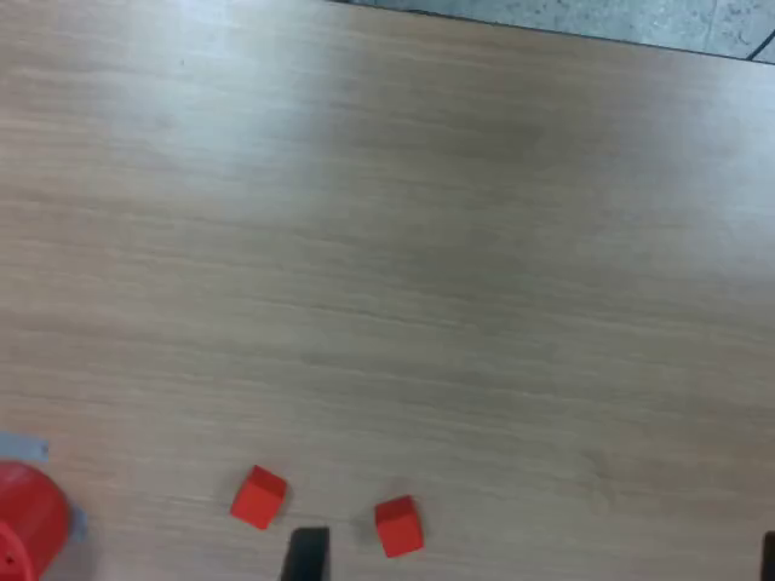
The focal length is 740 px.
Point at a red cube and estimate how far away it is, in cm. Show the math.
Location: (400, 527)
Endpoints: (378, 533), (419, 519)
Size in the image = sqrt((419 - 378)^2 + (533 - 519)^2) = 43 px
Real size: about 2.8 cm
Distance = focal length * real size / size in the image = 740 * 2.8 / 43 = 48.2 cm
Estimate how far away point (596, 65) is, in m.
0.446
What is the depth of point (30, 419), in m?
0.483
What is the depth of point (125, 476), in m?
0.492
